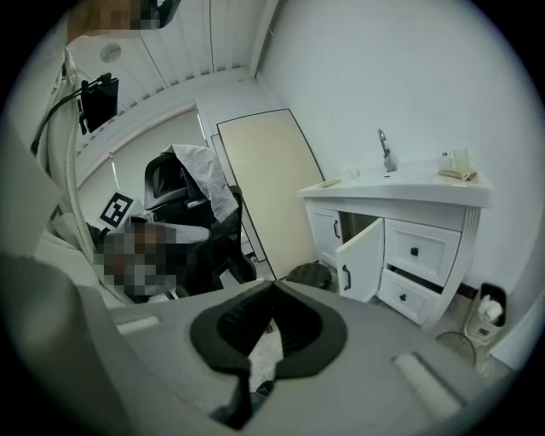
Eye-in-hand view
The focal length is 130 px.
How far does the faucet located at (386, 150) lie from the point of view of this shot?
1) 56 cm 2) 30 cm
1
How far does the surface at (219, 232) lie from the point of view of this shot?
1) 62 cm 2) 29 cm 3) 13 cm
1
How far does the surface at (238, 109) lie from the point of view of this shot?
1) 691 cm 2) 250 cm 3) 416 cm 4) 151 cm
4
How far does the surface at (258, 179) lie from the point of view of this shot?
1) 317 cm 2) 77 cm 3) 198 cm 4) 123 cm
4
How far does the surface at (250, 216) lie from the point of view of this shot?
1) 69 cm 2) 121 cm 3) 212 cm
2
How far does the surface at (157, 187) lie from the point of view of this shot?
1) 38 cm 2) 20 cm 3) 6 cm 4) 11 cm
1
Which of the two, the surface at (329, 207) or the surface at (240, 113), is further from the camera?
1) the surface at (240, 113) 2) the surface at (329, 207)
1
